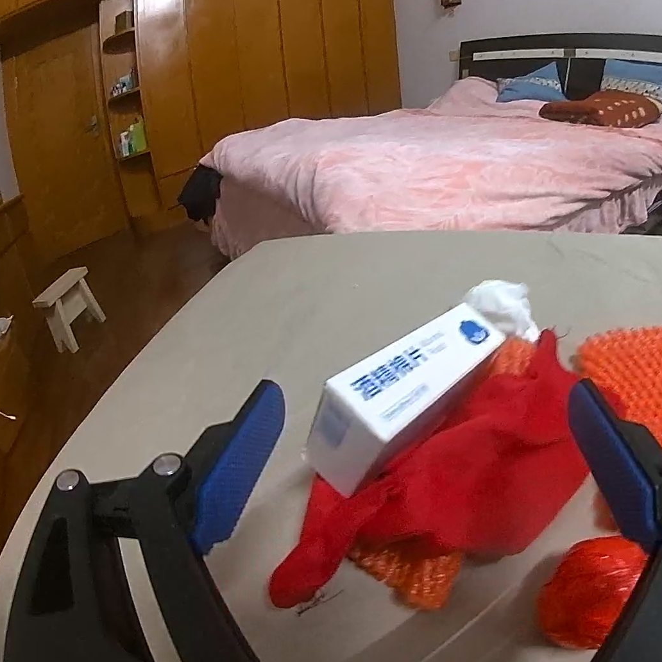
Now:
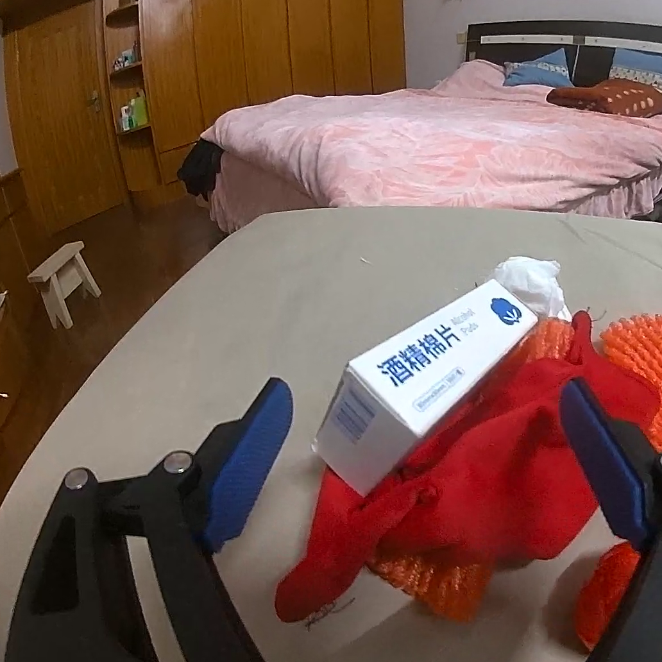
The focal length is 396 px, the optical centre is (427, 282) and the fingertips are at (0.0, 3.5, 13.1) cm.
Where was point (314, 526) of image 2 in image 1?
[303, 523]
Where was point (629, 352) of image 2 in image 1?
[603, 364]
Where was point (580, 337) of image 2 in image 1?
[541, 353]
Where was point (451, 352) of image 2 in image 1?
[418, 370]
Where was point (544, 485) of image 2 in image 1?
[509, 488]
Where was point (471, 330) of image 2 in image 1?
[439, 350]
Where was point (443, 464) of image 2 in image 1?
[407, 467]
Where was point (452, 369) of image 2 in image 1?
[418, 385]
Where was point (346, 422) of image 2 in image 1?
[327, 432]
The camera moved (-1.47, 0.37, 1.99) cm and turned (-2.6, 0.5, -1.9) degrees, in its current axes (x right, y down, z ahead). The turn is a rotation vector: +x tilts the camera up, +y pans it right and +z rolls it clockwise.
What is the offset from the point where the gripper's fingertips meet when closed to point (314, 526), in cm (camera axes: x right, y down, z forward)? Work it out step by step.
In image 1: (303, 523)
Lens distortion: too large to triangulate
Depth by eye: about 12.3 cm
Right of the camera: about -4.2 cm
Down from the camera: about 9.1 cm
From the fingertips = (right, down, depth) - fingertips = (-4.2, 9.1, 12.3) - (0.0, 3.5, 13.1) = (-4.2, 5.6, -0.8) cm
Between the fingers? no
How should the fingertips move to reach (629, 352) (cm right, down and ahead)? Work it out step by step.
In image 1: (603, 364)
Lens distortion: too large to triangulate
Depth by eye: about 21.8 cm
Right of the camera: about 12.4 cm
Down from the camera: about 4.3 cm
From the fingertips = (right, down, depth) - fingertips = (12.4, 4.3, 21.8) - (0.0, 3.5, 13.1) = (12.4, 0.8, 8.7) cm
Between the fingers? no
